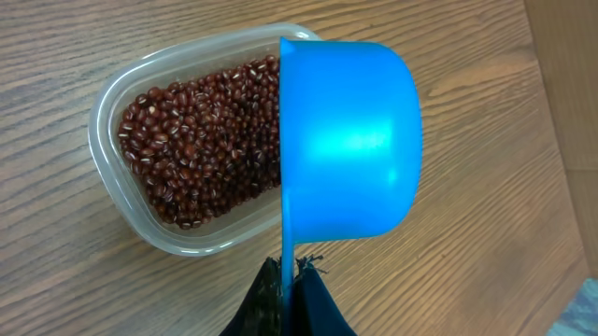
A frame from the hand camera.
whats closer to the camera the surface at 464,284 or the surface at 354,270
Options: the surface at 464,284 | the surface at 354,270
the surface at 354,270
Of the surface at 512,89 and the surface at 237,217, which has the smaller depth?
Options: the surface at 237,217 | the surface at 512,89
the surface at 237,217
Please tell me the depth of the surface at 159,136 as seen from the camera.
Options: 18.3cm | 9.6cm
18.3cm
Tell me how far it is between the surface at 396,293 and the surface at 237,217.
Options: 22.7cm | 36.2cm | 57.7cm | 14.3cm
22.7cm
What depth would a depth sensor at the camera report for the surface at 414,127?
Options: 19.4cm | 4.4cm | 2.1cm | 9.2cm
9.2cm
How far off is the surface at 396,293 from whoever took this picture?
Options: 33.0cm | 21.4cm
33.0cm
